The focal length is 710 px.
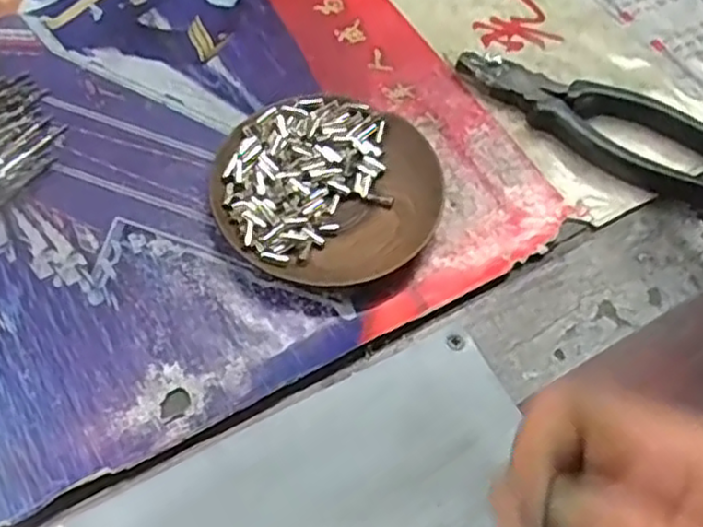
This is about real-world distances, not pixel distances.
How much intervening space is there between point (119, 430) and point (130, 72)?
0.211m

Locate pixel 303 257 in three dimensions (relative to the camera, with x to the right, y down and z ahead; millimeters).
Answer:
(-23, -3, 348)

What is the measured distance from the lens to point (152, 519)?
28.4 cm

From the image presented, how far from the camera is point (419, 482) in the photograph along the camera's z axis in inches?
11.81

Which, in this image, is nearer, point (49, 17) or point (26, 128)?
point (26, 128)

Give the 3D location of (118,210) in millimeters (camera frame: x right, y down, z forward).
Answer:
(-120, -27, 361)

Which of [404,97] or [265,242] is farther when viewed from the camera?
[404,97]

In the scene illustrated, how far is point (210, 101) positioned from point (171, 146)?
0.122 feet

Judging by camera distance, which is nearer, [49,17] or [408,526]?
[408,526]

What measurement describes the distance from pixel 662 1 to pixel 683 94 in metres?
0.078

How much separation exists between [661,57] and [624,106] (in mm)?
64

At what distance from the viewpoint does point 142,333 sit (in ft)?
1.084

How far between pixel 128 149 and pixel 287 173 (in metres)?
0.090

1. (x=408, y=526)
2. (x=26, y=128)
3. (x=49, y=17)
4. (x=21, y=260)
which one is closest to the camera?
(x=408, y=526)

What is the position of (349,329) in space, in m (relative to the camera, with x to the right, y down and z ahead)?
(-0.001, 0.031, 0.340)

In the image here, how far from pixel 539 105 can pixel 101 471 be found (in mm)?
296

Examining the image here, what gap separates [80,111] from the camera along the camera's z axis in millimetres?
389

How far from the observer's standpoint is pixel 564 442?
20.8 cm

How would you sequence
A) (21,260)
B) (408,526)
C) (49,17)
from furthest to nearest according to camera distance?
(49,17) → (21,260) → (408,526)

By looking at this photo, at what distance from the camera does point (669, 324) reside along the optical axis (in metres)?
0.360

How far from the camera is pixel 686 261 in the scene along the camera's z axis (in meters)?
0.379

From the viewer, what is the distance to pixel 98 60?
0.408 meters

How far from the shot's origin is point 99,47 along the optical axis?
1.357 ft
